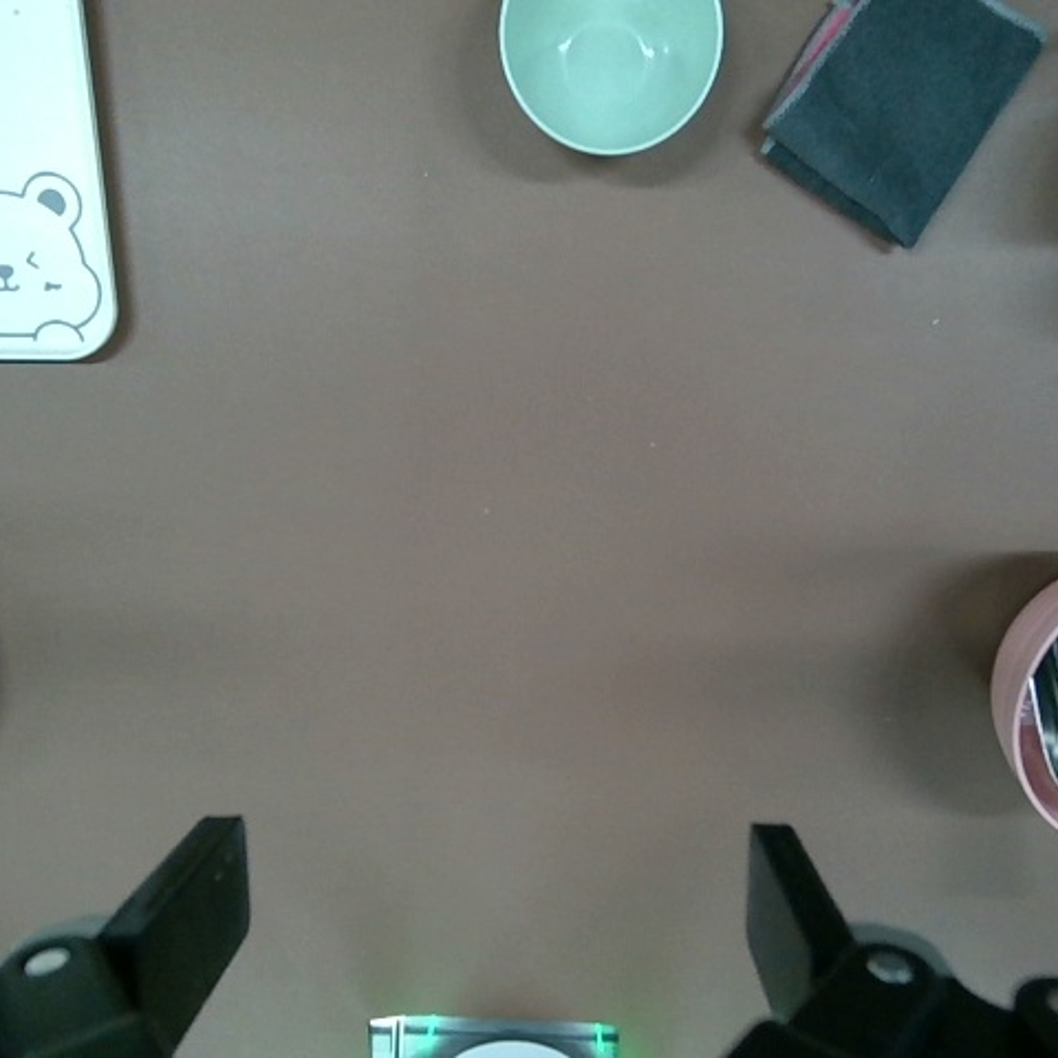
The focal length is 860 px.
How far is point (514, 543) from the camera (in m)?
0.573
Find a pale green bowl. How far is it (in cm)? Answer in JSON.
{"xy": [611, 76], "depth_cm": 49.7}
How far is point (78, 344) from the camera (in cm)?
53.7
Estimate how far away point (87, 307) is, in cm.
53.2
